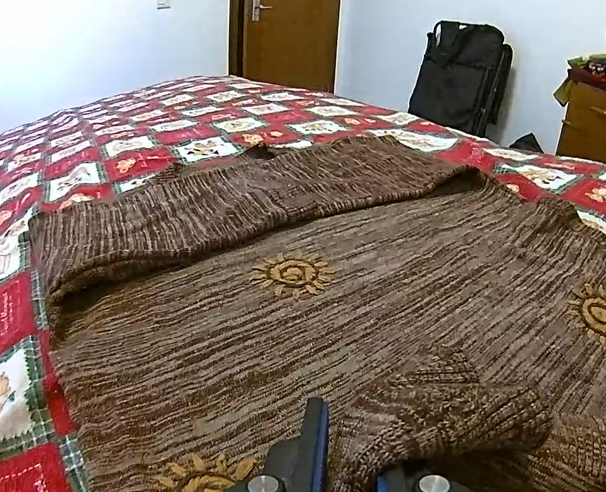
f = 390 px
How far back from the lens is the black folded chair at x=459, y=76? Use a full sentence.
The camera depth at the black folded chair at x=459, y=76 is 1.9m.

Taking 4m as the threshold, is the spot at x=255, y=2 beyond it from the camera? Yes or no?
no

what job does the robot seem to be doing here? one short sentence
It seems to be folding a knitted garment on a bed.

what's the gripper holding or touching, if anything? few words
Seems to be part of the brown knit

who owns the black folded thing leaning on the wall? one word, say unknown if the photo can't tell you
Unknown

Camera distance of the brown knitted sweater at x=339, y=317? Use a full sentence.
In this image, the depth of the brown knitted sweater at x=339, y=317 is roughly 0.2m.

